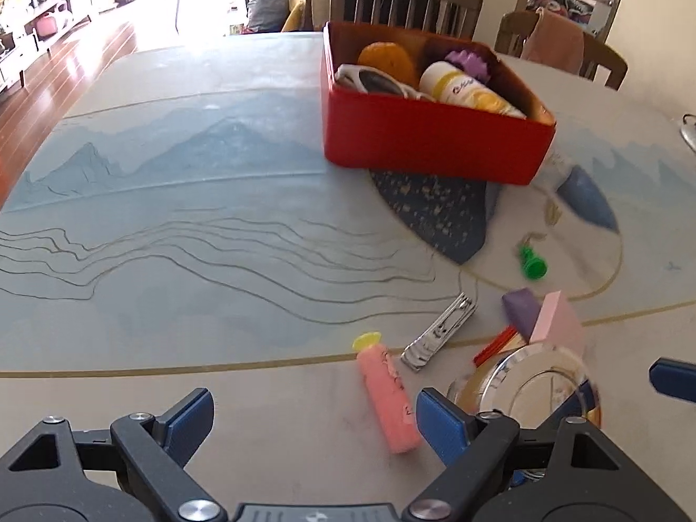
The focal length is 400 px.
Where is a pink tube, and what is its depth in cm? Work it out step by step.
Location: (385, 401)
Edges: (369, 399), (404, 385)
Apparent size = √((404 − 369)² + (399 − 385)²) = 38 px
Real size ≈ 1.7 cm
Depth = focal length × real size ÷ apparent size = 400 × 1.7 ÷ 38 = 17.9 cm
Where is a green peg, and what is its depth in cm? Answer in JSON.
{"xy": [532, 263], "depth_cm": 22.7}
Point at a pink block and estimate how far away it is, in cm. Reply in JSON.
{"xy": [559, 317], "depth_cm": 19.1}
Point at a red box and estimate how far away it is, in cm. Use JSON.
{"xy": [431, 133], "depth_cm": 25.3}
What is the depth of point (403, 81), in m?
0.31
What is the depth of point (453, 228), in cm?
25.4
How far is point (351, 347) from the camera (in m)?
0.20
